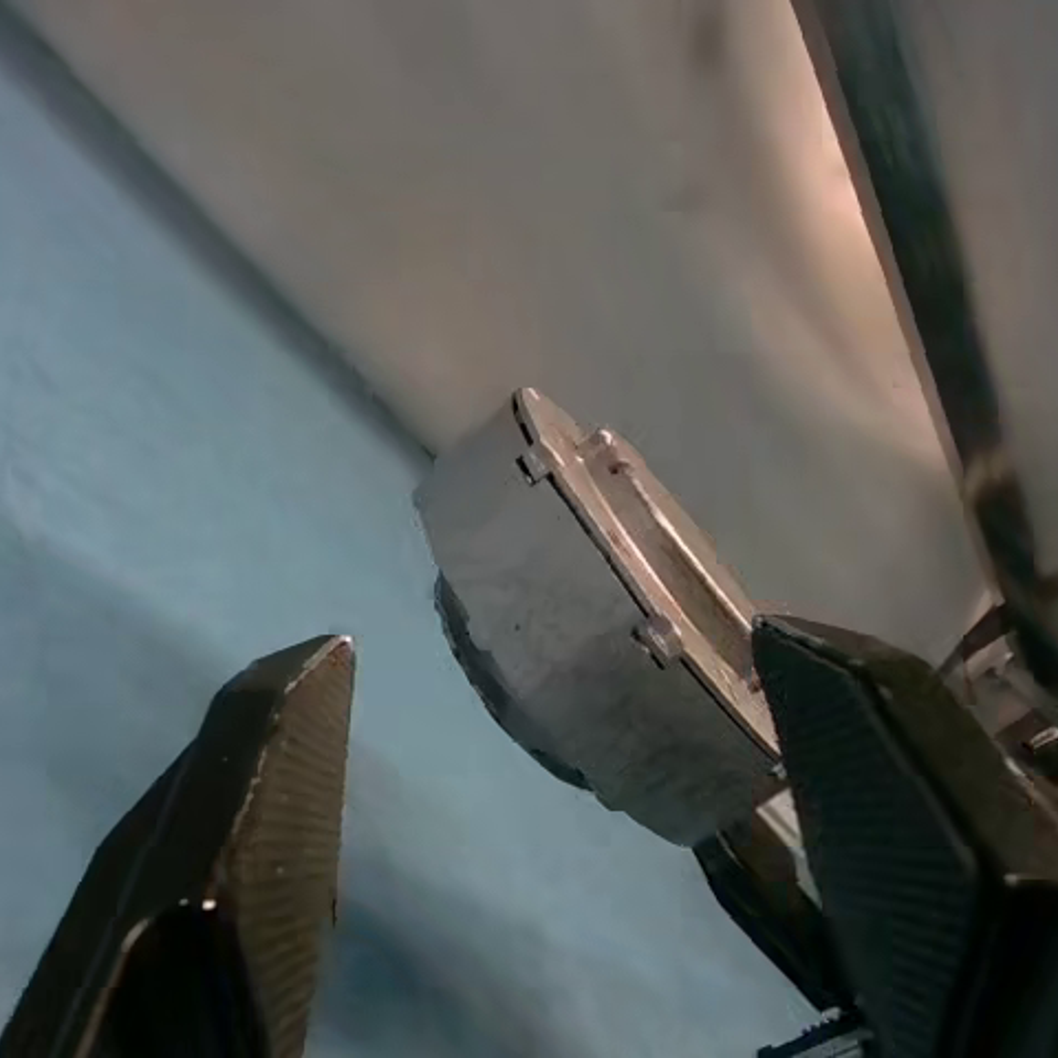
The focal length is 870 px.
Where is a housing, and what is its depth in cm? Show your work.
Pixel: (589, 629)
Endpoints: (453, 445), (748, 811)
Size in pixels = sqrt((748 - 453)**2 + (811 - 445)**2) = 470 px
Physical size ~ 7.0 cm
Depth = focal length * physical size / size in pixels = 870 * 7.0 / 470 = 13.0 cm
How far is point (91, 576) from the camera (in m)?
0.208
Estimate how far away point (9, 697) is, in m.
0.165
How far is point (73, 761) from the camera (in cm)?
16.8
